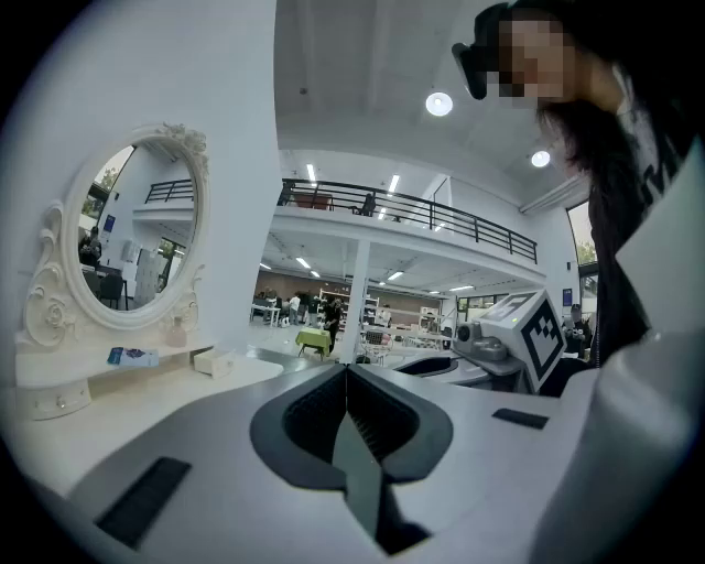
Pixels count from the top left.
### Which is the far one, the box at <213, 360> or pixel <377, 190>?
Pixel <377, 190>.

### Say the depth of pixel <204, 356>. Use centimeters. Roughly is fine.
50 cm.

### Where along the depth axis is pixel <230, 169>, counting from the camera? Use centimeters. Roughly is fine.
61 cm.

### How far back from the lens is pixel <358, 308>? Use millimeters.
2929 mm.

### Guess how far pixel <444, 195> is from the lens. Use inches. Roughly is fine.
154 in.

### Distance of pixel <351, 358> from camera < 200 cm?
No.

